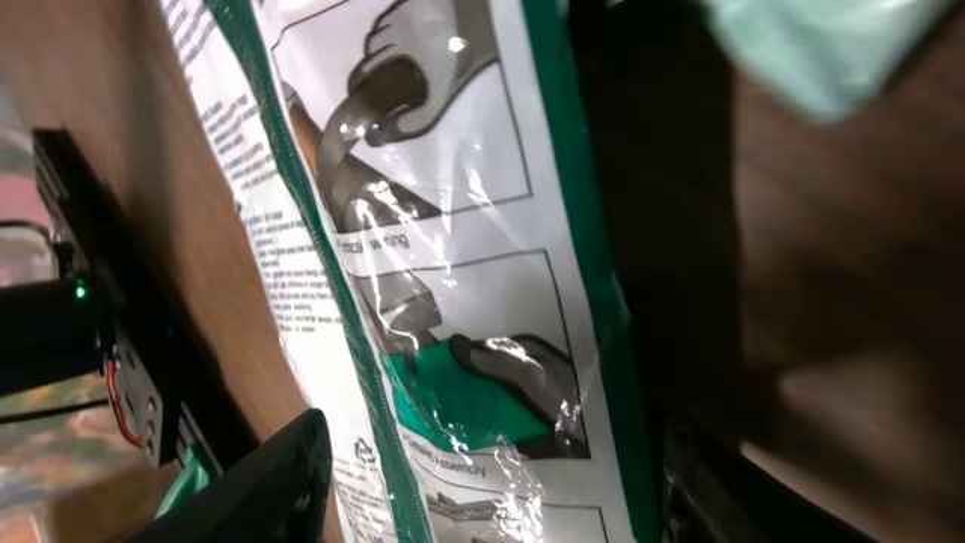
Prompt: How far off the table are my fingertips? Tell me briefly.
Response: I'd estimate 3.3 cm.

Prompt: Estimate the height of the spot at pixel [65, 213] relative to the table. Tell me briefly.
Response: It's 2.6 cm up.

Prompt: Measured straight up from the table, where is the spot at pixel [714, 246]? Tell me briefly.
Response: Its height is 0.0 cm.

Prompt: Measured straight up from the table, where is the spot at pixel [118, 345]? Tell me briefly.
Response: It's 2.9 cm up.

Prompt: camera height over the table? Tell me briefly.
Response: The camera is at 9.8 cm.

